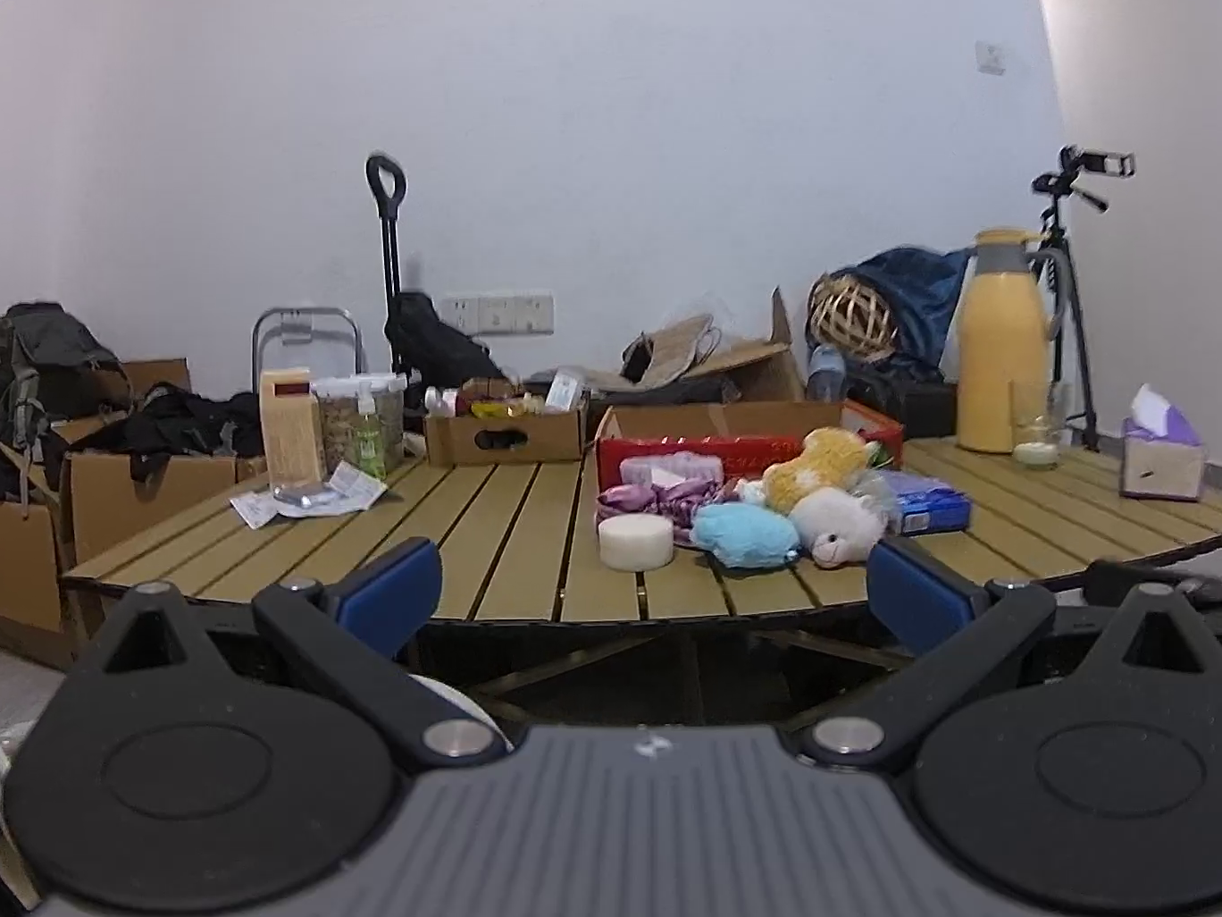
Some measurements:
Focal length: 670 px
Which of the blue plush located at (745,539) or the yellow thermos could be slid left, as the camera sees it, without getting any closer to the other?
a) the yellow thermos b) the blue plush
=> b) the blue plush
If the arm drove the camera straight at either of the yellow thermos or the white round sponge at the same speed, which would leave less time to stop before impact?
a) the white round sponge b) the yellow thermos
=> a) the white round sponge
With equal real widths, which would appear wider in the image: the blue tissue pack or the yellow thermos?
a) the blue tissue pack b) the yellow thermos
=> a) the blue tissue pack
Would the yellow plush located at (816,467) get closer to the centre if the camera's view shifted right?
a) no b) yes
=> b) yes
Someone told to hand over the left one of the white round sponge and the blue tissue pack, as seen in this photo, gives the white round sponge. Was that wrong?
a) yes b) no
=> b) no
